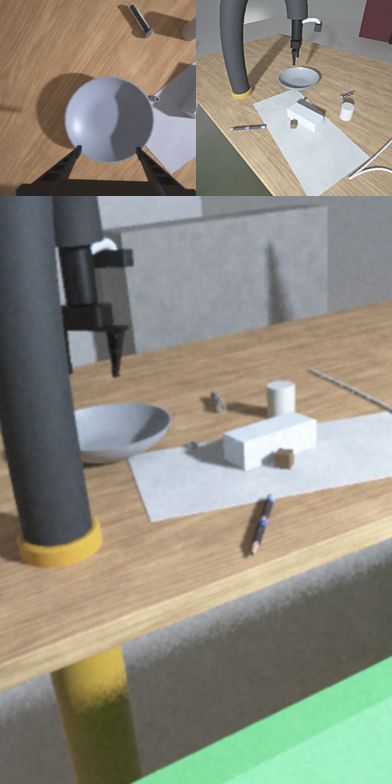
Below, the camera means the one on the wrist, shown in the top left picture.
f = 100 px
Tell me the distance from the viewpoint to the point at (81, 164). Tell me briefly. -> Looks like 0.274m.
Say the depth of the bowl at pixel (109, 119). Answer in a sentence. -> The depth is 0.245m.
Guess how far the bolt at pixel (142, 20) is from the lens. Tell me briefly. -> 0.203m.
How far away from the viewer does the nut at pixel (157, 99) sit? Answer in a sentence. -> Its depth is about 0.227m.
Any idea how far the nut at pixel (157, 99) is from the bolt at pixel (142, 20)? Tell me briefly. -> ~0.180m
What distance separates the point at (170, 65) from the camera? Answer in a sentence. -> The point at (170, 65) sits about 0.218m away.
